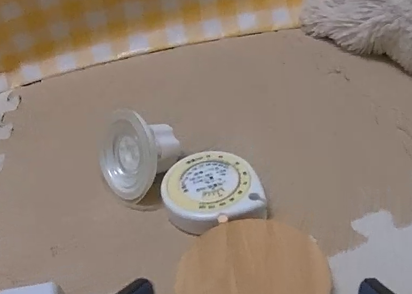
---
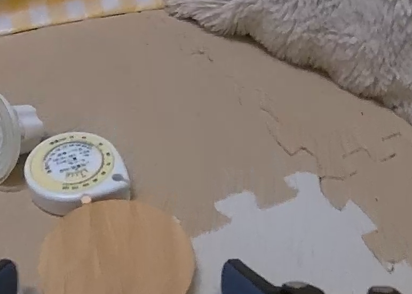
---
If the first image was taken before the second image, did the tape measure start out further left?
No
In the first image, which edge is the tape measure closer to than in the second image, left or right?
Right
